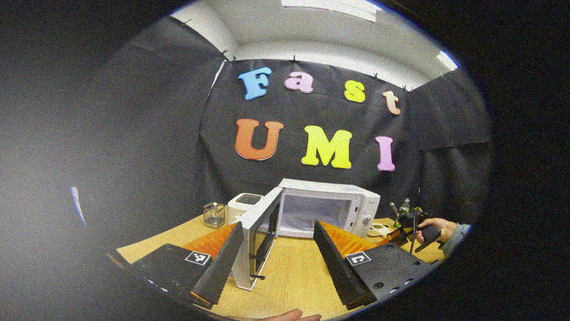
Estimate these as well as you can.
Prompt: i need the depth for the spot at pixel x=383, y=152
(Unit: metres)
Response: 0.846 m.

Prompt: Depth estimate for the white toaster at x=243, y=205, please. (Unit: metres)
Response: 0.476 m.

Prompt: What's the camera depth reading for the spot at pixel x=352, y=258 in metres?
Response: 0.064 m.

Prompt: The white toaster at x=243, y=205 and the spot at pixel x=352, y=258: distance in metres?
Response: 0.463 m.

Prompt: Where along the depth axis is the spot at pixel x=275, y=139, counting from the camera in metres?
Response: 0.910 m.

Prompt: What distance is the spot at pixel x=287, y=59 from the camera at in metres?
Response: 0.942 m.

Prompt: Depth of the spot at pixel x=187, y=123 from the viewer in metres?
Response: 0.712 m.

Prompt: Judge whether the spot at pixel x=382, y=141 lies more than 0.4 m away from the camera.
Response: Yes.

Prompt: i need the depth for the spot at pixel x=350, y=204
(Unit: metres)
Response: 0.470 m.

